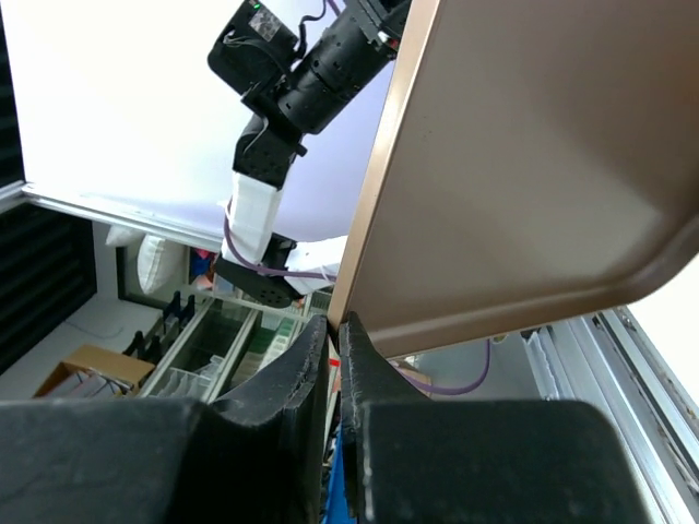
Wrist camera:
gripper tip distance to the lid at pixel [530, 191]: 8.0 cm
